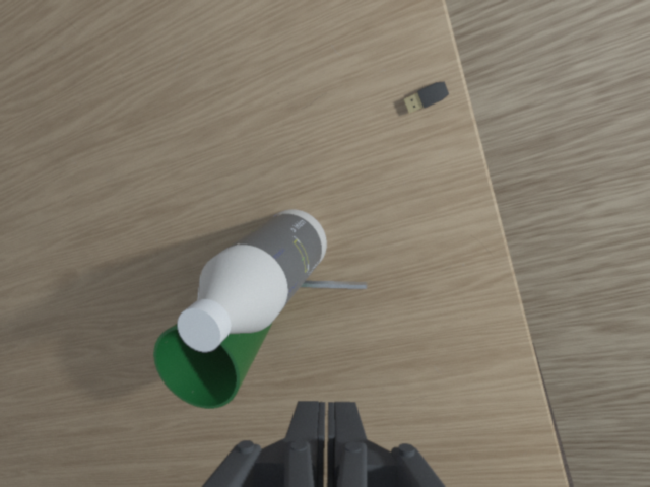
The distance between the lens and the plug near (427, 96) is 34 cm.
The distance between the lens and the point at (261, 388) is 50 cm.
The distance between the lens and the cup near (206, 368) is 43 cm.
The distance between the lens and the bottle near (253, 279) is 30 cm.
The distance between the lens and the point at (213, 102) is 40 cm.
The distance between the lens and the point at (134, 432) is 59 cm.
